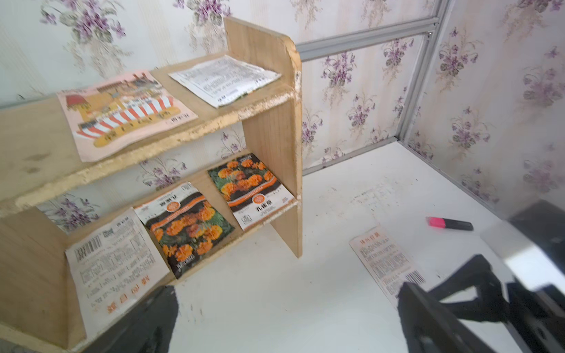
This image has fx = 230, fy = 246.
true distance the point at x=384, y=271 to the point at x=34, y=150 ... 63 cm
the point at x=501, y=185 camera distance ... 69 cm
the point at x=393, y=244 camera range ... 61 cm
